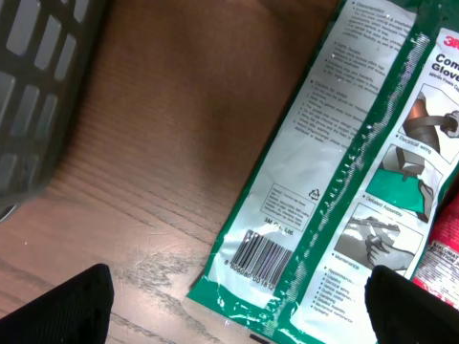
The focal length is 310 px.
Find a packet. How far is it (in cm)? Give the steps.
Location: (357, 167)
Edge pixels: (283, 119), (439, 199)
Span in pixels = sqrt((439 - 283)^2 + (199 - 119)^2) = 175 px
Real span: about 12.4 cm
Distance from the camera = focal length * real span / span in pixels = 310 * 12.4 / 175 = 22.0 cm
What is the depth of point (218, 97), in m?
0.233
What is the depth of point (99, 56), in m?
0.230
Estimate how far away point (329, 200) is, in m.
0.221
